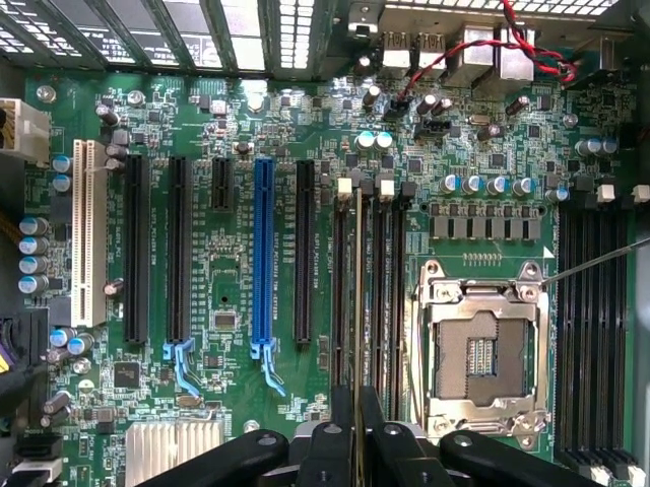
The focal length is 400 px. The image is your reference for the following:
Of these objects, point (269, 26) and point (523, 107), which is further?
point (523, 107)

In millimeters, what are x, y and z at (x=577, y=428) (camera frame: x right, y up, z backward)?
(139, -100, -218)

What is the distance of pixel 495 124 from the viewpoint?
21.6 centimetres

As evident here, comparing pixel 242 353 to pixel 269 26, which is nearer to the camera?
pixel 269 26

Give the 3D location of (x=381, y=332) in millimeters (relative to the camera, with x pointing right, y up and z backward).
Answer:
(30, -44, -209)

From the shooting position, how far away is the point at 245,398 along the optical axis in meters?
0.205

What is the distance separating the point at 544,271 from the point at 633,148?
87 mm

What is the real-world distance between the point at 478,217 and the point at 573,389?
0.110 meters

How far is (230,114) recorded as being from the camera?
0.203 meters

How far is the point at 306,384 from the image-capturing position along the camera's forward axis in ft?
0.681

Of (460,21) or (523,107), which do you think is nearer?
(460,21)

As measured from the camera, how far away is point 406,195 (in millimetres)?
192

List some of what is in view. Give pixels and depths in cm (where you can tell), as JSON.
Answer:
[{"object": "ram", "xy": [359, 294]}, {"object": "white end clips", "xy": [345, 186], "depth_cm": 19.0}, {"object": "open processor socket", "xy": [480, 356], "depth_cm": 21.5}, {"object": "motherboard", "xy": [235, 254], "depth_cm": 20.4}]

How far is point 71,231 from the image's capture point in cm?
19.4

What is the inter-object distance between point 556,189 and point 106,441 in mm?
271

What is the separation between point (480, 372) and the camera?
21.4 centimetres

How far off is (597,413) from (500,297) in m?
0.087

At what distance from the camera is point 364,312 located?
8.20 inches
